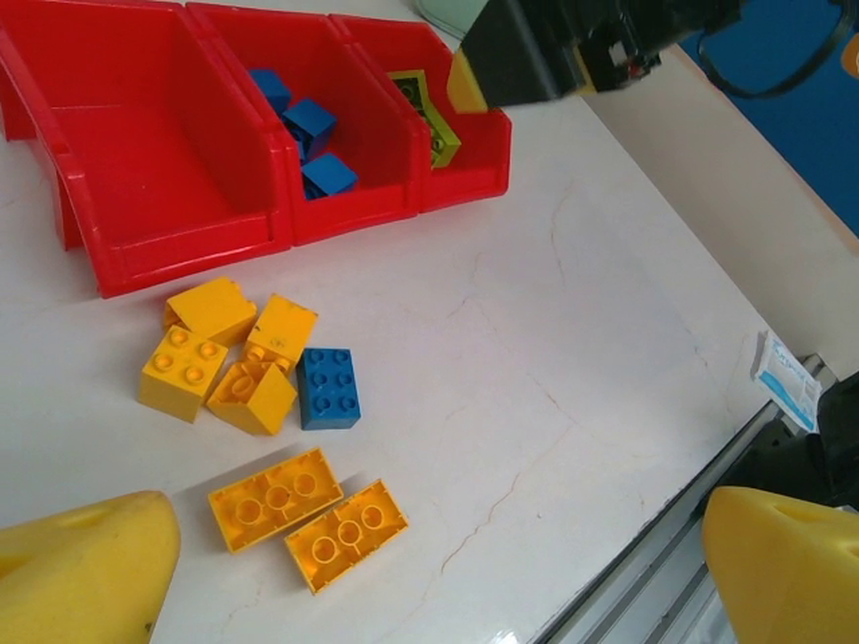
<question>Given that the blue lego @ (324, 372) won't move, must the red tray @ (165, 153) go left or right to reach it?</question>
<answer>right</answer>
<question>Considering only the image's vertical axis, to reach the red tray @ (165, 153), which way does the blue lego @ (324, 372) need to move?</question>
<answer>up</answer>
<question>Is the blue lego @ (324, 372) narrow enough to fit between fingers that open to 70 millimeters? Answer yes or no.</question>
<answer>yes</answer>
